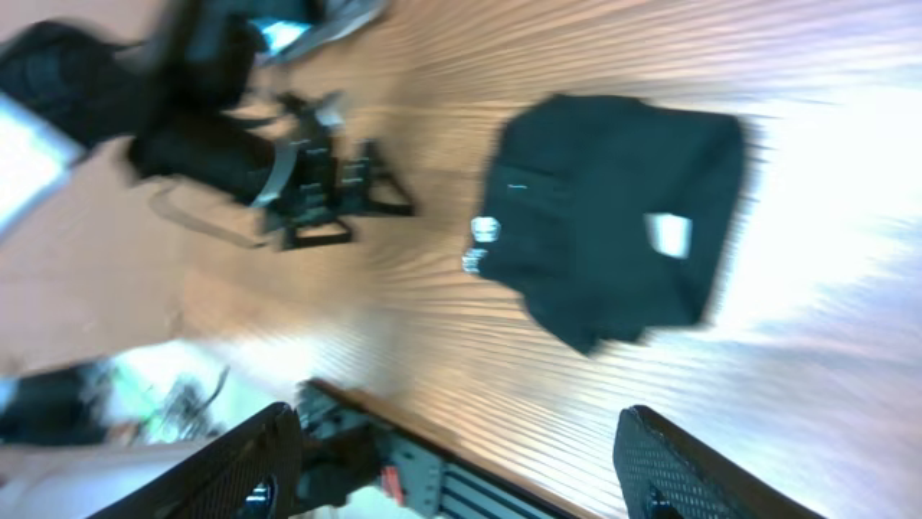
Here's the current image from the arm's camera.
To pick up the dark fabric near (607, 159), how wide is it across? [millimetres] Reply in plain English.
The dark fabric near (607, 159) is roughly 199 millimetres across.
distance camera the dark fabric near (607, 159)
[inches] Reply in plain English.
The depth of the dark fabric near (607, 159) is 14.0 inches.
